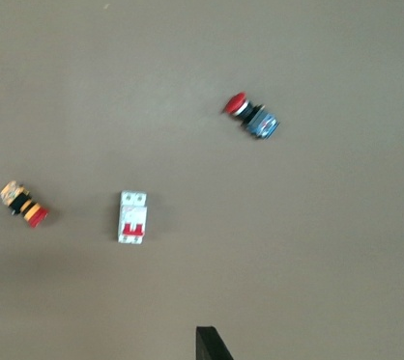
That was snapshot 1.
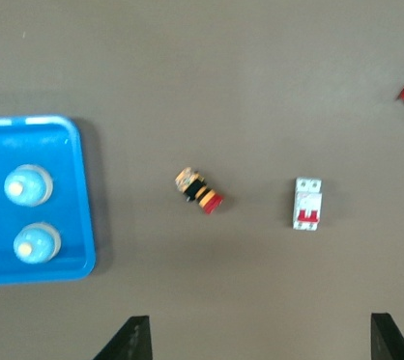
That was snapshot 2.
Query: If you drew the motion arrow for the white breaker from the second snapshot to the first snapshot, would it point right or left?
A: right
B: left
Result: B: left
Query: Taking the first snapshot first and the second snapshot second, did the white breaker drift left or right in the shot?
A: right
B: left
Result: A: right
